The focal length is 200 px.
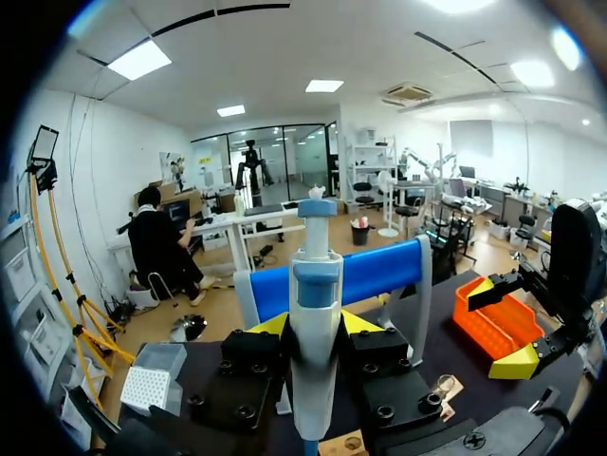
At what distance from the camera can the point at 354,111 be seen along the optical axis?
13.376 feet

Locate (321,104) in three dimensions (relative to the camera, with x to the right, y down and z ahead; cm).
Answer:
(20.0, -326.3, 417.1)

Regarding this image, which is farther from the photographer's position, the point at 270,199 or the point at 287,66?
the point at 270,199

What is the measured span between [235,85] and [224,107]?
1.230m

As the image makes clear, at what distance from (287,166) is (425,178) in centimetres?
378.1

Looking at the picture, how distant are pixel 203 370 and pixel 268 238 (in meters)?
2.944

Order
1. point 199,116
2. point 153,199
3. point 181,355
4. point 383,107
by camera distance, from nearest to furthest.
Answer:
point 181,355, point 153,199, point 199,116, point 383,107

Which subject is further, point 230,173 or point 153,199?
point 230,173

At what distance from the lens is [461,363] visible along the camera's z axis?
0.957ft

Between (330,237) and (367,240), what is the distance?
22.11 inches

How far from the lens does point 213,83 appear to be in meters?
2.087

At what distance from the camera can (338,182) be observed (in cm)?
571.4

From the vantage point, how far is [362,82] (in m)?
2.693

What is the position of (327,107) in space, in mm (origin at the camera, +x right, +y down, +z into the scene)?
(383, -3371, 4433)

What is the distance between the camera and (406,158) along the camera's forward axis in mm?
2423

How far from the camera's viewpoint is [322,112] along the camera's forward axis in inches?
192.64

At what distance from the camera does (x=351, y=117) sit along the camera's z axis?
4.124m
